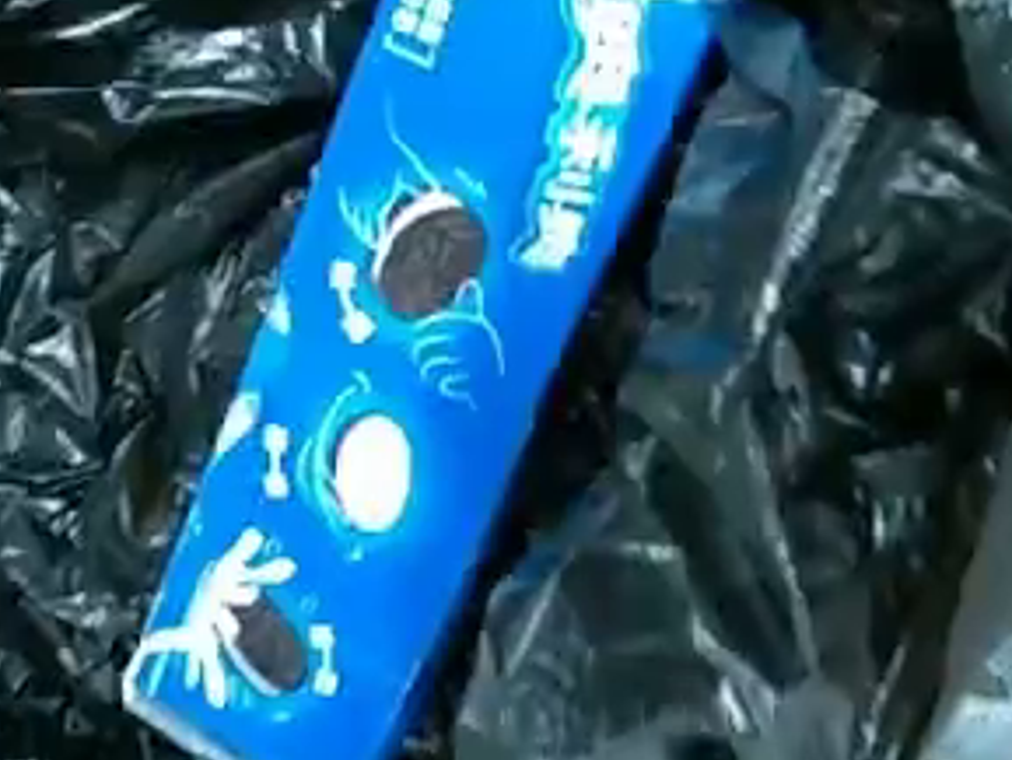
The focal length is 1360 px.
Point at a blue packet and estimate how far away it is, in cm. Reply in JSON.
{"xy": [537, 47], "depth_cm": 22.0}
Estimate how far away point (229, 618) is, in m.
0.27
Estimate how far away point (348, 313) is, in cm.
24.3
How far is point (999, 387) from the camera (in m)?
0.18
